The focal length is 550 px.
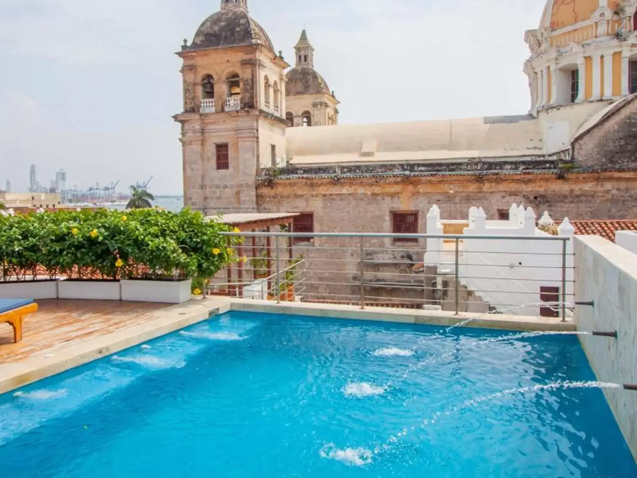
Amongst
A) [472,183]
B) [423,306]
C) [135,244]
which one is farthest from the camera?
[472,183]

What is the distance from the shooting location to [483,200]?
20.5 m

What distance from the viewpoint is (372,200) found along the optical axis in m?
21.5

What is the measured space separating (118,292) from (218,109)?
50.2 feet

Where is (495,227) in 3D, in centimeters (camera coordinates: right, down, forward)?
(421, -31, 1324)

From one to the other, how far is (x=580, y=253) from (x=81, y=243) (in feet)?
20.8

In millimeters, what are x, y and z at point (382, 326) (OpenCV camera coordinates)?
(784, 1077, 6947)

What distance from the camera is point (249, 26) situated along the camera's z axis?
2084cm

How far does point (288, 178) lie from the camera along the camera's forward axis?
21.9 meters

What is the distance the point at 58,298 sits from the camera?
782 centimetres

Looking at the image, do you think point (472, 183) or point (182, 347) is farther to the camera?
point (472, 183)

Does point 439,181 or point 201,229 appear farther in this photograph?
point 439,181

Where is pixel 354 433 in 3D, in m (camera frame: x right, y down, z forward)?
(0.26, 1.44, 4.20)

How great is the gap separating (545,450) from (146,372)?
3.54m

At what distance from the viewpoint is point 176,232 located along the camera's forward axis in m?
7.47

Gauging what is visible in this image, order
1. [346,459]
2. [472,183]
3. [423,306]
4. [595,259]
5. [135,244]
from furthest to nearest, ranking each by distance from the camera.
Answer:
1. [472,183]
2. [423,306]
3. [135,244]
4. [595,259]
5. [346,459]

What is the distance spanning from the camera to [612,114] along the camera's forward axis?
19.7 meters

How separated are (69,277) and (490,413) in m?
6.08

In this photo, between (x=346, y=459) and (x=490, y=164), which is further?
(x=490, y=164)

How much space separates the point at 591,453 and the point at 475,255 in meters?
9.19

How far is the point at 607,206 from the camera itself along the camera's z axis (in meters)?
19.7

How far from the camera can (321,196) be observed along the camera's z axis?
72.5ft

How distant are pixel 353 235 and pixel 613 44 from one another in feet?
71.6
